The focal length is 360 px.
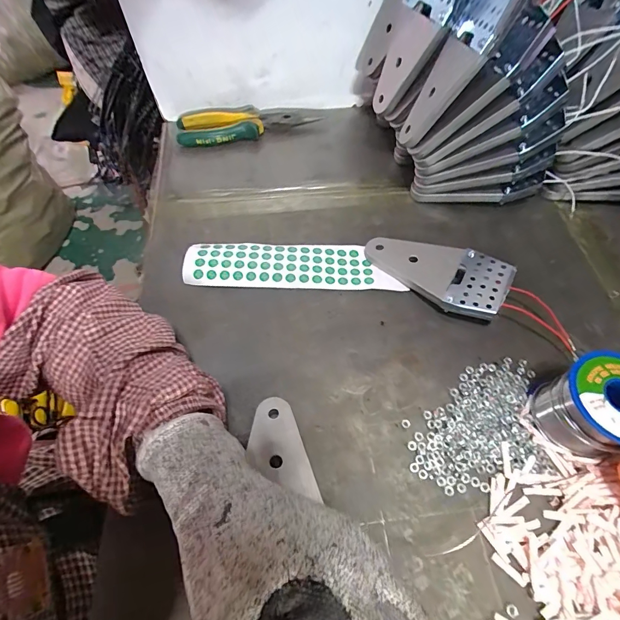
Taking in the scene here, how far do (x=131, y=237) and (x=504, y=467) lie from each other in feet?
5.16

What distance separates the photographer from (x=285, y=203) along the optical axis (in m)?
0.42

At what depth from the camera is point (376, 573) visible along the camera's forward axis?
0.507 feet

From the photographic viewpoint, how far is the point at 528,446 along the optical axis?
27.7 centimetres

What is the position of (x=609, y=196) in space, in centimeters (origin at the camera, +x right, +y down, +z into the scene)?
(34.2, -13.0, 40.5)

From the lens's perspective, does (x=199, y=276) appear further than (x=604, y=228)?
No

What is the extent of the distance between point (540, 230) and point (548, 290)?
8.9 cm

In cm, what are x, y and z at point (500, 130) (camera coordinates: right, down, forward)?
(18.1, -17.0, 33.7)

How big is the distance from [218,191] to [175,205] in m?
0.05

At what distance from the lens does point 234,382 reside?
0.31 meters

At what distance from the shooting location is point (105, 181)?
1583mm

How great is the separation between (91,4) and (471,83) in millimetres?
840

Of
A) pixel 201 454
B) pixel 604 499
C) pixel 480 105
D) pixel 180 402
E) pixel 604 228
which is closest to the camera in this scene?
pixel 201 454

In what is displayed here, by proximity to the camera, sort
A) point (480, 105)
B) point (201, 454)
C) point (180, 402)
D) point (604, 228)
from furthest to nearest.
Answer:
point (604, 228)
point (480, 105)
point (180, 402)
point (201, 454)

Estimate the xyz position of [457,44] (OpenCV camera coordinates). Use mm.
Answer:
(131, -236, 316)

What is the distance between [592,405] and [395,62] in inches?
14.25

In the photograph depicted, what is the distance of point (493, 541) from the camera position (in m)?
0.25

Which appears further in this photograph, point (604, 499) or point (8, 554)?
point (604, 499)

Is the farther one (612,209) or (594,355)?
(612,209)

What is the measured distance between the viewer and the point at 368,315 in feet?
1.11

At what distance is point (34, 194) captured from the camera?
3.802ft

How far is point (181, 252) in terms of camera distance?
0.37m

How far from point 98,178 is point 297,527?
1837 millimetres
